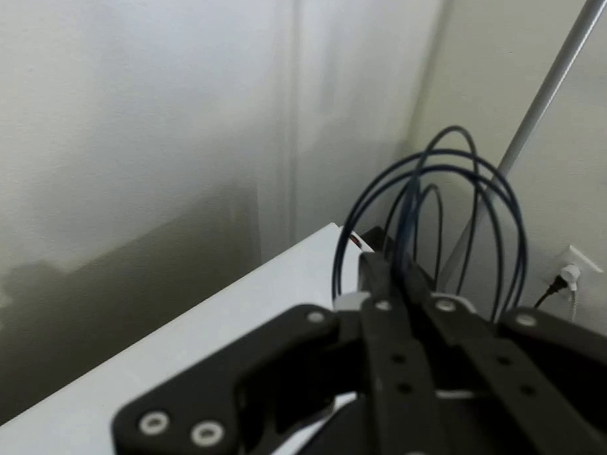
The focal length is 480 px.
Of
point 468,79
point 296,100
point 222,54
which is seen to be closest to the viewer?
point 222,54

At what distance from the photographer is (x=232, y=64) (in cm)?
65.8

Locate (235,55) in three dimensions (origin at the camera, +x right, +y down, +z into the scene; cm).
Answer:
(-9.1, -23.0, 65.1)

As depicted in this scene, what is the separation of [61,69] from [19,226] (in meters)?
0.224

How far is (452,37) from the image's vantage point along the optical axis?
2.926 ft

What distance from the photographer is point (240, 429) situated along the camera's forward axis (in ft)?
0.298

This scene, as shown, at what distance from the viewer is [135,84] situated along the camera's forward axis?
586 mm

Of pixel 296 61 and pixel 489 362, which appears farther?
pixel 296 61

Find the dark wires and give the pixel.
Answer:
(405,235)

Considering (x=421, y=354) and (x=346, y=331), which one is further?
(x=346, y=331)

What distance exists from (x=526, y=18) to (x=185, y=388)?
84.3cm

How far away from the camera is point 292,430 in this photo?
0.115m

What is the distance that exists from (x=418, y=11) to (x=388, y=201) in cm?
56.0

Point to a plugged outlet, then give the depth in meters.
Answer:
(569,273), 0.895 meters

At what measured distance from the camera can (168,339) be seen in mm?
576

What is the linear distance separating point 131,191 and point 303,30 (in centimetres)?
33.9

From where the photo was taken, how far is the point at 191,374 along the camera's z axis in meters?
0.097

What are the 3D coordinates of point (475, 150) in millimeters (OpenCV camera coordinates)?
(342, -154, 964)

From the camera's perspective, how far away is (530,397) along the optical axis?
0.086 meters
